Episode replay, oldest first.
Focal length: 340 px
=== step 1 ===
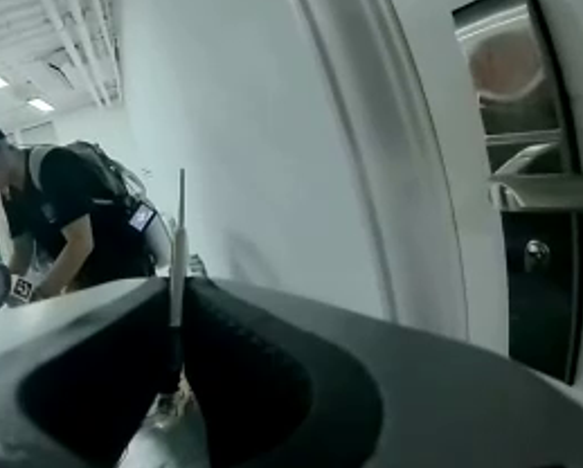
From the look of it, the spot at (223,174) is 1046 mm from the camera.
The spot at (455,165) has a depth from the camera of 326 mm.
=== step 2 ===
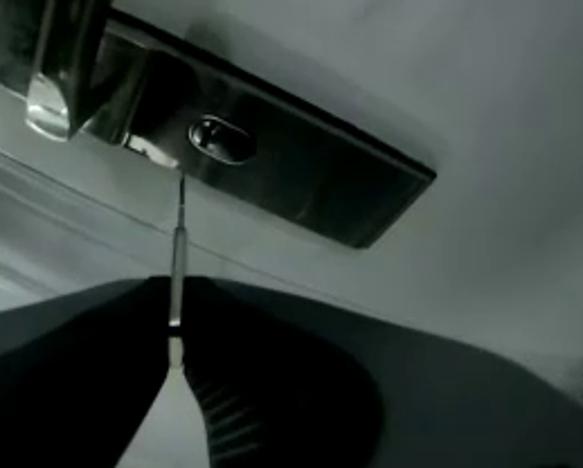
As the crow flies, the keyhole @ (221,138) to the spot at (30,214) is 160 mm.
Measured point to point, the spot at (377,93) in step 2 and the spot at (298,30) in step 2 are 55 mm apart.
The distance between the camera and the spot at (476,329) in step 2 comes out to 367 mm.
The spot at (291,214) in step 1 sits 713 mm from the camera.
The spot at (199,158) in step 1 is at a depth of 1260 mm.
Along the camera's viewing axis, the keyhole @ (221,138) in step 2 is 173 mm out.
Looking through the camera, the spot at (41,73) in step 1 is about 2391 mm away.
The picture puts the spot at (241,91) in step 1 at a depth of 674 mm.
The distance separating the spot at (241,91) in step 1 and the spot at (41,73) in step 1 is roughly 3060 mm.
